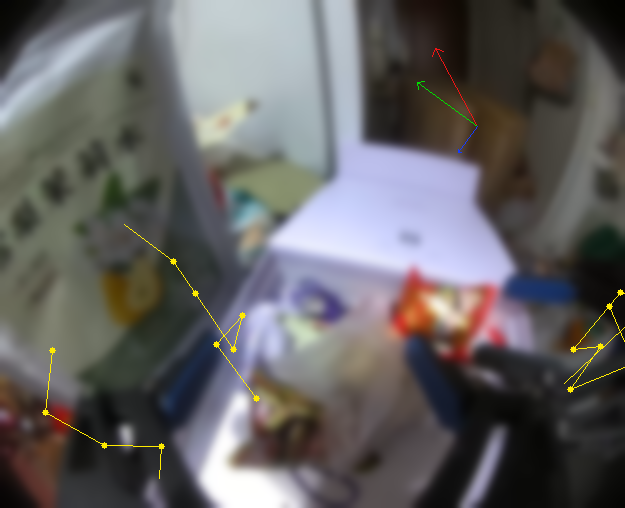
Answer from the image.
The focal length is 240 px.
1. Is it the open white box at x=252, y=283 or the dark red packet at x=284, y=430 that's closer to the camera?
the dark red packet
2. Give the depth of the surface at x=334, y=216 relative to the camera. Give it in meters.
about 0.228 m
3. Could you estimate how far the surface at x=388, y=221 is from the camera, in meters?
about 0.220 m
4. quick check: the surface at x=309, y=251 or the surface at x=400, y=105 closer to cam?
the surface at x=309, y=251
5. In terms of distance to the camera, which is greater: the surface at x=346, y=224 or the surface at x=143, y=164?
the surface at x=346, y=224
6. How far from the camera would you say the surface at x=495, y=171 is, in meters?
about 0.287 m
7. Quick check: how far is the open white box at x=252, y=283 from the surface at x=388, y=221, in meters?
about 0.137 m
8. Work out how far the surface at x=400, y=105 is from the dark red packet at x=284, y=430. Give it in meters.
about 0.922 m
